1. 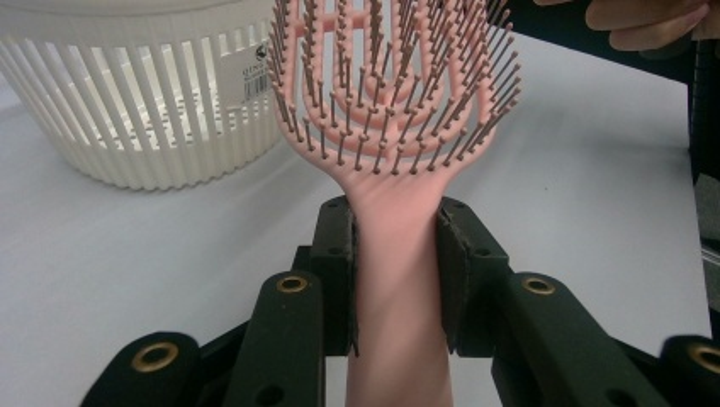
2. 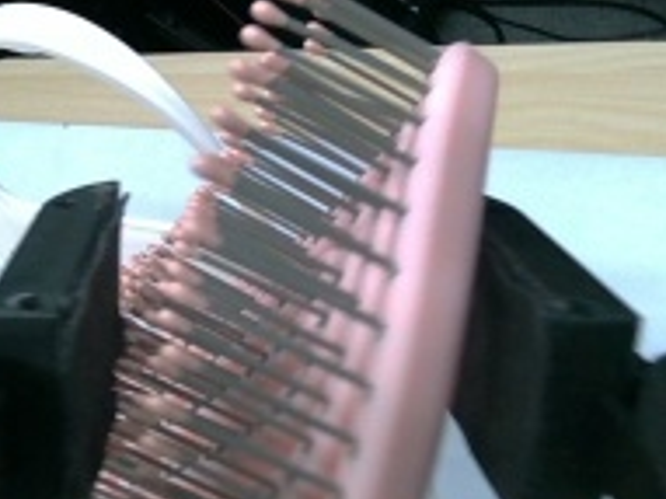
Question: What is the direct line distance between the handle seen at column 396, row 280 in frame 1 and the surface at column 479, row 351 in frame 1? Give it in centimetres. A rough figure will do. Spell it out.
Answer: two centimetres

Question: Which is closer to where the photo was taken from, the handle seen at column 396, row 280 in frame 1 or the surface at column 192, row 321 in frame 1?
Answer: the handle seen at column 396, row 280 in frame 1

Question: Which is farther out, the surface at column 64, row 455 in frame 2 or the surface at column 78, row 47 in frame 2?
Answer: the surface at column 78, row 47 in frame 2

